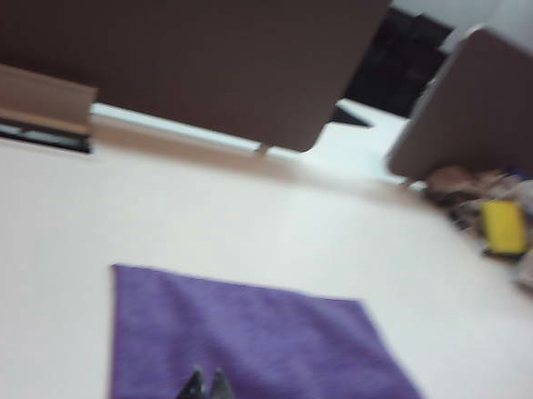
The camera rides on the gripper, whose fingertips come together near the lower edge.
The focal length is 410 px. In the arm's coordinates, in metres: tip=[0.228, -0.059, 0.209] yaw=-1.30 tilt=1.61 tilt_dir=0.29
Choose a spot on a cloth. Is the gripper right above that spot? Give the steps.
Cloth: at (258, 357)
Going straight down, the gripper lands: below the picture
Error right in the picture ≈ 0.080 m
Error up in the picture ≈ 0.207 m
Picture right, in the arm's axes = (cos(yaw), sin(yaw)) = (cos(-1.30), sin(-1.30)) = (0.267, -0.964)
Picture up, in the arm's axes = (-sin(yaw), cos(yaw)) = (0.964, 0.267)
Move = error right · picture right + error up · picture up = 0.080 · (0.267, -0.964) + 0.207 · (0.964, 0.267) = (0.221, -0.022) m
Goal = tip + move = (0.228, -0.059) + (0.221, -0.022) = (0.449, -0.081) m
Length of the move = √(0.221² + (-0.022)²) = 0.222 m
Lined up (within 0.02 m)? 0.222 ≥ 0.02, so no
